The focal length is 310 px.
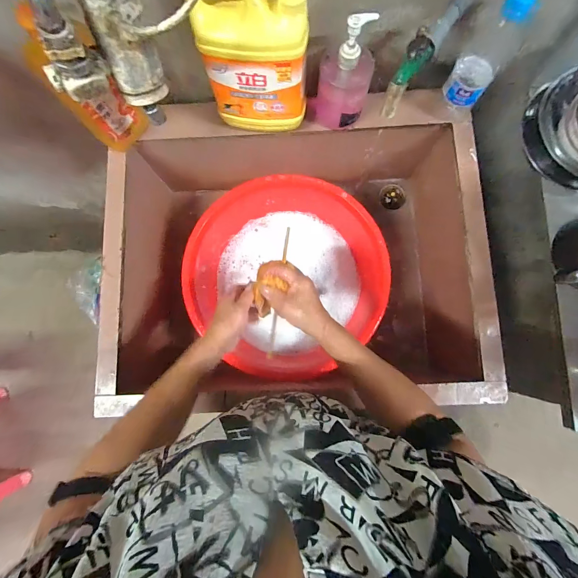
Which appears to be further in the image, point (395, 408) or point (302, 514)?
point (395, 408)

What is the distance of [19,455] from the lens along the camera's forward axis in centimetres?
162.2

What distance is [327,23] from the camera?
0.434 meters

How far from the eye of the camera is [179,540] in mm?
199

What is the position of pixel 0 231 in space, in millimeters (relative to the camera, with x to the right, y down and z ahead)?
(-1481, -296, 1548)

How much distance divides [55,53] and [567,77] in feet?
2.318

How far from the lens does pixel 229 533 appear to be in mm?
205

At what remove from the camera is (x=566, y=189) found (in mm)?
515

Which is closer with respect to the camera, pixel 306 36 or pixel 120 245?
pixel 306 36

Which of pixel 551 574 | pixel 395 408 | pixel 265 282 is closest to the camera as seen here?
pixel 551 574

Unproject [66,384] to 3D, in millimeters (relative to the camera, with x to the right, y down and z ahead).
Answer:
(-1272, 543, 1731)

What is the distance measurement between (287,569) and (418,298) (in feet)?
2.068

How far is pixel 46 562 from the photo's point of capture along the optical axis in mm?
221

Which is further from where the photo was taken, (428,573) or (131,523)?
(131,523)

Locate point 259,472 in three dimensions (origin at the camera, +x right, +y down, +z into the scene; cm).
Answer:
(-2.4, 14.4, 24.2)

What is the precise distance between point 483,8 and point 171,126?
54.2 centimetres

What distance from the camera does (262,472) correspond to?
9.52 inches

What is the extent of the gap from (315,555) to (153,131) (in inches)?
26.51

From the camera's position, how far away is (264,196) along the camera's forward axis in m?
0.672

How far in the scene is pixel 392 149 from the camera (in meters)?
0.668

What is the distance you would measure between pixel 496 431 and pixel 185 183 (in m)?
1.406

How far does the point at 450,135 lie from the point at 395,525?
0.612 metres

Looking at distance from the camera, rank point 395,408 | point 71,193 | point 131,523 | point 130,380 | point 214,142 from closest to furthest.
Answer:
point 131,523, point 395,408, point 130,380, point 214,142, point 71,193
